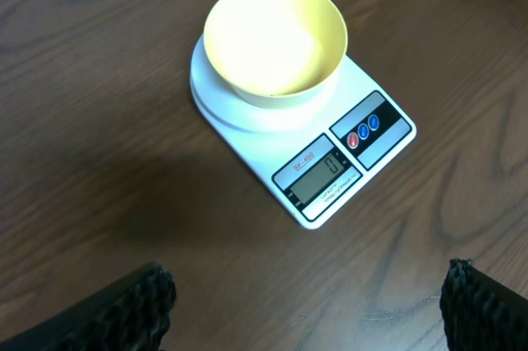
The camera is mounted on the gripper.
Moving forward 0.13 meters along where it's aimed, does the hand stay short of the scale seen at (384, 98)? True or false?
true
By how much, and which way, is the scale seen at (384, 98) off to the side of the gripper?
0.074 meters to the right
